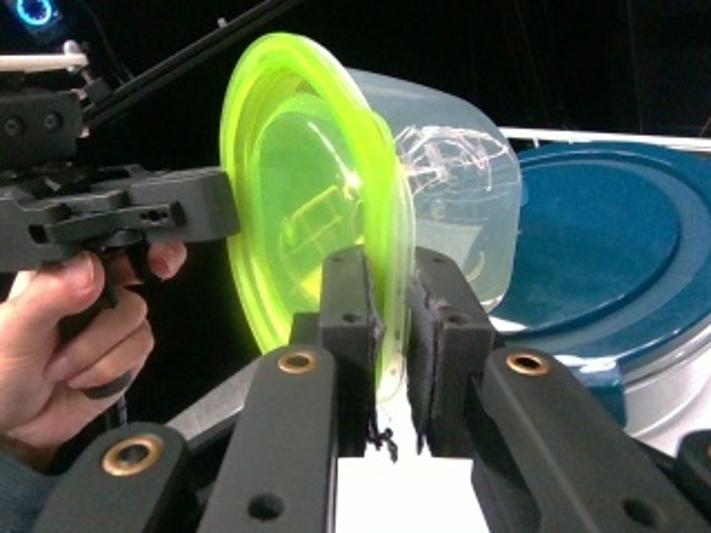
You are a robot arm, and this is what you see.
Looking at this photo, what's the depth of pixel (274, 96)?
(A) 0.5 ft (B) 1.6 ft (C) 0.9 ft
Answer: A
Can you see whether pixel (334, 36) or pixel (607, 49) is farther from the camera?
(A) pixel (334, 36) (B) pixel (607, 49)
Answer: B
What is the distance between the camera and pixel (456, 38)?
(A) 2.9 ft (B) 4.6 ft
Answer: B
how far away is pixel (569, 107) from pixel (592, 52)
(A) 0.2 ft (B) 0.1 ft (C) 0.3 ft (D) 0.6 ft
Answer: D
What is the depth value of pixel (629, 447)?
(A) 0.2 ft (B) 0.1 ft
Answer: A
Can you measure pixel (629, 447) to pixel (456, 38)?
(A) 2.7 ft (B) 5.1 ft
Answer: B
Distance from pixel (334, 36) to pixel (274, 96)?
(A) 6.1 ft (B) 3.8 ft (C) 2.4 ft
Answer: B
